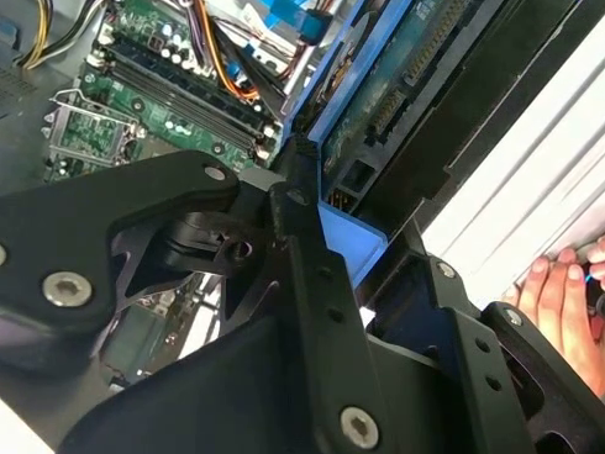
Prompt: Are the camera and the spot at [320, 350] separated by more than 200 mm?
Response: no

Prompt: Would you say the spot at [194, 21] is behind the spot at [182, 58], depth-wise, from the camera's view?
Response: no

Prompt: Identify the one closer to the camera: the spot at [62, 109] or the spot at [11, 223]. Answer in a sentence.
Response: Pretty sure it's the spot at [11, 223].

